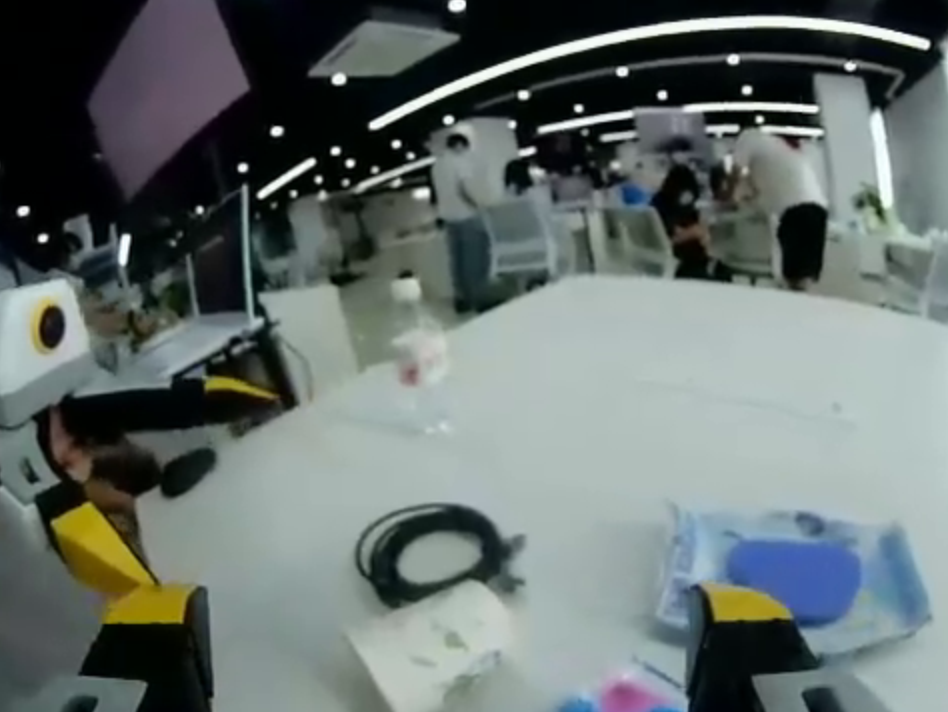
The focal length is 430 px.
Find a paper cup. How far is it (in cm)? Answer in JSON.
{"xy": [437, 645], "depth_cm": 18.5}
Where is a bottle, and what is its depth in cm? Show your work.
Position in the image: (419, 341)
Edges: (394, 355), (447, 350)
Apparent span = √((447 - 394)² + (355 - 350)²) = 53 px
Real span ≈ 5.9 cm
Distance from the camera = focal length · real span / apparent span = 430 · 5.9 / 53 = 47.9 cm
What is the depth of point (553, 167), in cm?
305.2
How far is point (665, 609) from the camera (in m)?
0.206
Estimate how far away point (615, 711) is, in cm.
16.5
